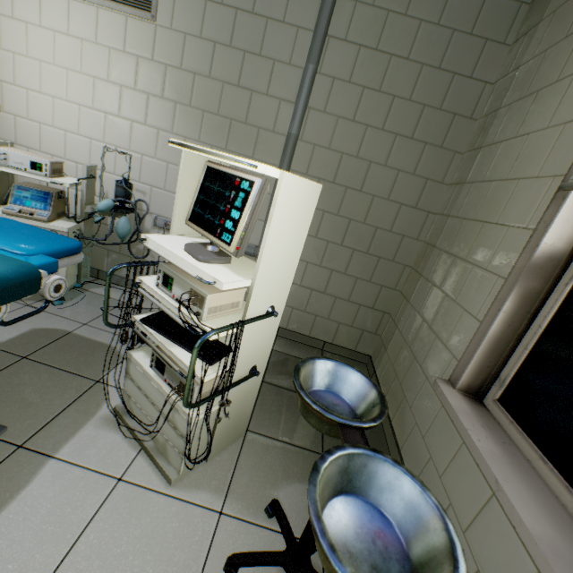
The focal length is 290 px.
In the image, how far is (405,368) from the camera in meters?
2.17

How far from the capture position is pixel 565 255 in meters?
1.24

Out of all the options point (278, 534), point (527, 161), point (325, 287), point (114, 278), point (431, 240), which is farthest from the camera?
point (114, 278)

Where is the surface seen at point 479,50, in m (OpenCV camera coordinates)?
(1.44, -1.76, 2.13)

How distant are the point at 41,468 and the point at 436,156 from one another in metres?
3.21

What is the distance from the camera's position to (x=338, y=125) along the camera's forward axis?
2387 mm

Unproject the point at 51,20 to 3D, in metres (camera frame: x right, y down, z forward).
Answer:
(-1.96, -2.22, 2.39)

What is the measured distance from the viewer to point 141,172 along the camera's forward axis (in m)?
2.69

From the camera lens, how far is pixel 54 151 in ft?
8.93

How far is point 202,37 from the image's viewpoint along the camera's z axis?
2.31 metres

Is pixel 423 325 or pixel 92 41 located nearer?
pixel 423 325

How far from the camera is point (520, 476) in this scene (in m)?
1.06

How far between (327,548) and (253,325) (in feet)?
2.60

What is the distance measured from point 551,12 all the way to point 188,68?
2.51 m

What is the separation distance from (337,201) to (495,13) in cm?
167

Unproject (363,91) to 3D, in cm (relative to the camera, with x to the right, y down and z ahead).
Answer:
(61, -156, 229)

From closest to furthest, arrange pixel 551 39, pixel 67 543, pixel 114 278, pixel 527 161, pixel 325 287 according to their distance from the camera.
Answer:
pixel 67 543
pixel 527 161
pixel 551 39
pixel 325 287
pixel 114 278

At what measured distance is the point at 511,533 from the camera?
1012 millimetres

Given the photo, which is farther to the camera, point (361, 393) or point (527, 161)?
point (527, 161)

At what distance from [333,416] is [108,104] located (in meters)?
3.12

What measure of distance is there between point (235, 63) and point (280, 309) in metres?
2.18

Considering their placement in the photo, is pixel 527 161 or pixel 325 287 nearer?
pixel 527 161

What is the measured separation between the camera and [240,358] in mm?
1290
